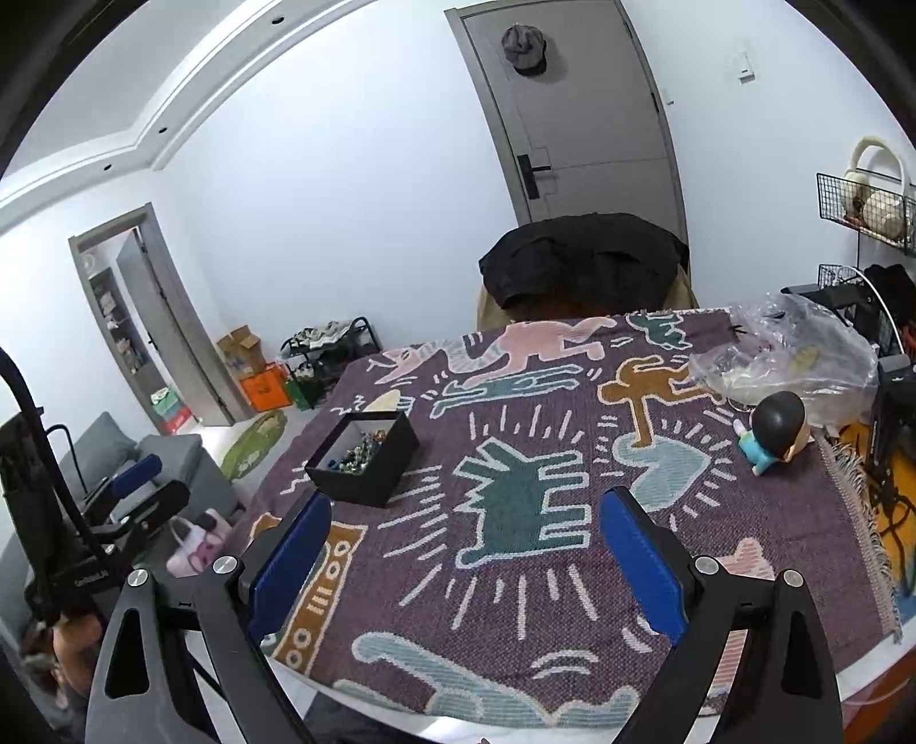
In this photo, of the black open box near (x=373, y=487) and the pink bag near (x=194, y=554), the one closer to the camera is the black open box.
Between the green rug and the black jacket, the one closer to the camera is the black jacket.
